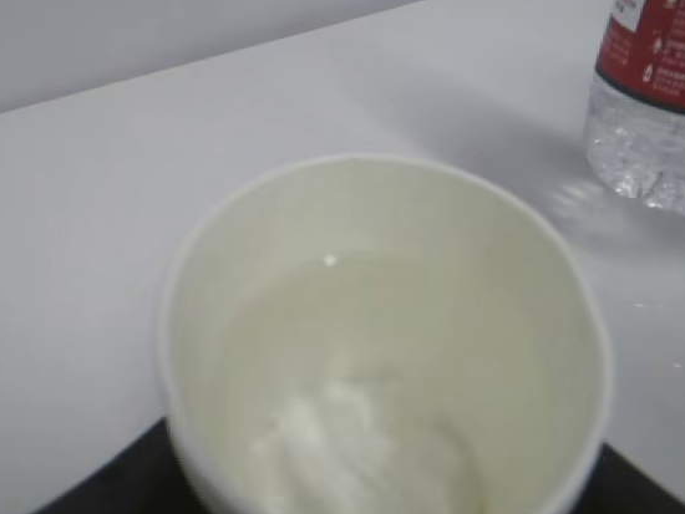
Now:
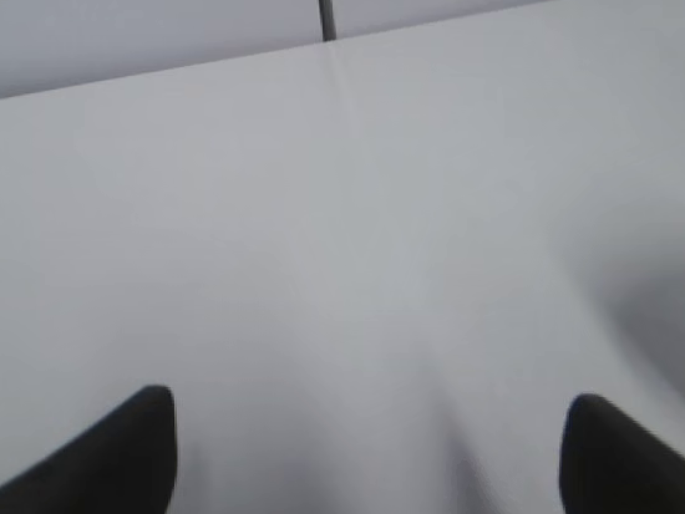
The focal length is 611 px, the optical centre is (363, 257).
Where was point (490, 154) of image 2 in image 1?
[45, 257]
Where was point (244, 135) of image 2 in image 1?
out of view
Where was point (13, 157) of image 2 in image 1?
out of view
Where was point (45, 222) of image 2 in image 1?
out of view
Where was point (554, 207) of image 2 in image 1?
[113, 312]
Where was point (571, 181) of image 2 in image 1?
[143, 273]
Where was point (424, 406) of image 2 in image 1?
out of view
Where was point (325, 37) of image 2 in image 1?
out of view
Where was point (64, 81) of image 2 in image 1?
out of view
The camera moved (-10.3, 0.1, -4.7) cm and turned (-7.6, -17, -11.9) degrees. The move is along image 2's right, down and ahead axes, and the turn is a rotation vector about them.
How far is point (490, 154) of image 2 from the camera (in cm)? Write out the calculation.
Match in image 1: (45, 257)
Lens distortion: small
Without the rotation = (45, 257) rotated by (7.6, 17, 11.9) degrees = (260, 137)
Parallax in x = 260 − 490 = -230 px
Pixels from centre = 260 − 363 = -103 px
Depth = (focal length × move right − pixels from centre × move ahead) ÷ parallax = (611 × (-10.3) − (-103) × (-4.7)) ÷ (-230) = (-6293.3 − 484.1) ÷ (-230) = -6777.4 ÷ (-230) = 29.5 cm
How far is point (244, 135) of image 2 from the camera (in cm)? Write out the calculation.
Match in image 1: out of view, so can't triangulate
Depth by eye ≈ 32.4 cm
